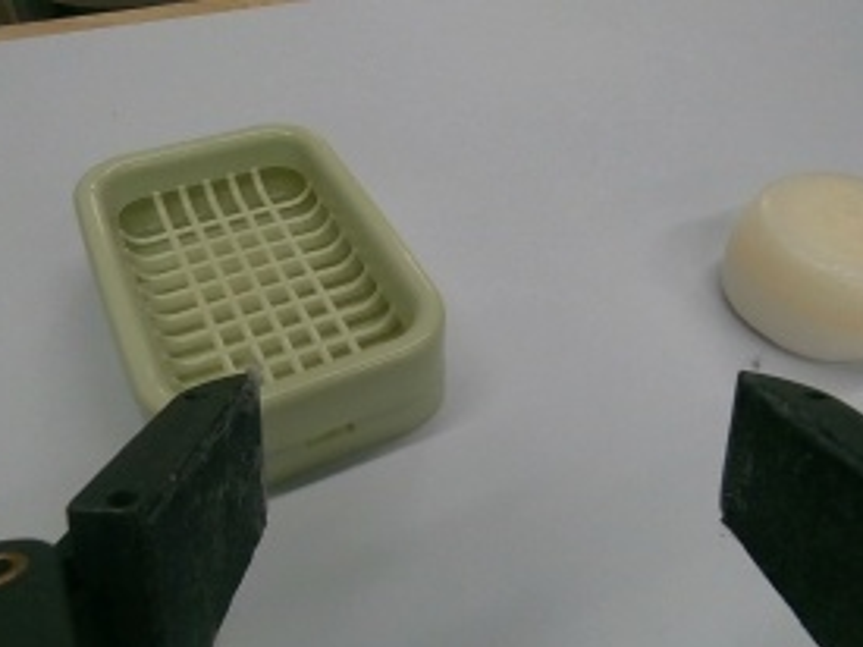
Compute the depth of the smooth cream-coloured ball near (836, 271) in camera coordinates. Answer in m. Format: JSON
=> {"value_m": 0.203}
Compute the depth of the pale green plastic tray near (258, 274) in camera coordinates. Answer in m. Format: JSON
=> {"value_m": 0.214}
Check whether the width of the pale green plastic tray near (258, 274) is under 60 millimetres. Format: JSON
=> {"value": false}
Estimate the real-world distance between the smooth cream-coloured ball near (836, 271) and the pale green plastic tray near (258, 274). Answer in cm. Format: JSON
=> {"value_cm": 17.6}
